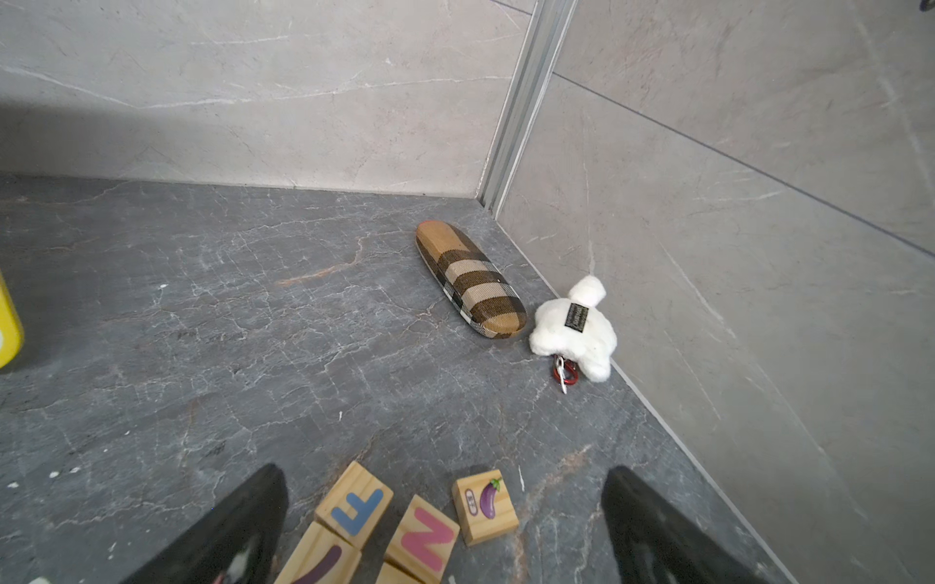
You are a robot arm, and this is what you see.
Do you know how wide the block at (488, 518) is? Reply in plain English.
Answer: I'd put it at 1.3 inches.
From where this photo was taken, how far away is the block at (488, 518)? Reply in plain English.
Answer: It's 7.4 inches away.
